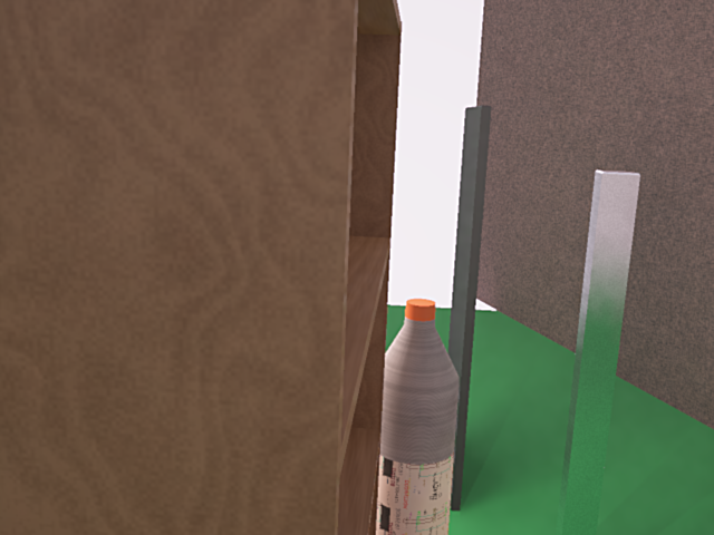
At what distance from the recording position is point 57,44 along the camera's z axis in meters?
0.20

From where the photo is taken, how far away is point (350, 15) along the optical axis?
19.5cm

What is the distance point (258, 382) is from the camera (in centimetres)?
22.0

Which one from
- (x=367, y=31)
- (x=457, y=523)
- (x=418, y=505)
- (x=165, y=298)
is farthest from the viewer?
(x=457, y=523)

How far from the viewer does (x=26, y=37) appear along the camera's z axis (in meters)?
0.20

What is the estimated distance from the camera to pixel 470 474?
8.985 ft

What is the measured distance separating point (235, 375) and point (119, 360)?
0.04 m

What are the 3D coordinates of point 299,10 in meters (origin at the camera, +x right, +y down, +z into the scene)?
(-0.016, -0.070, 0.196)

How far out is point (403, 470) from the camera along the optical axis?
0.72 m

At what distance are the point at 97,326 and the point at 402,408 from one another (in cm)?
51.8

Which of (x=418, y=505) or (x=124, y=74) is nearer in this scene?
(x=124, y=74)

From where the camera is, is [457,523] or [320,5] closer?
[320,5]

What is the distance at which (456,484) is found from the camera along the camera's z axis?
2453mm

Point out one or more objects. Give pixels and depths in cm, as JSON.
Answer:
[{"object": "bottle", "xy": [417, 428], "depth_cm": 70.9}]

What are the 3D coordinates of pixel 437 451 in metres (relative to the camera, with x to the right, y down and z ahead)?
(0.081, 0.185, 0.721)

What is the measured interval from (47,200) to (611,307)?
188.0 centimetres

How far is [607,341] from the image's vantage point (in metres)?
1.94

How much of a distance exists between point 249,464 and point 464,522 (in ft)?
7.74
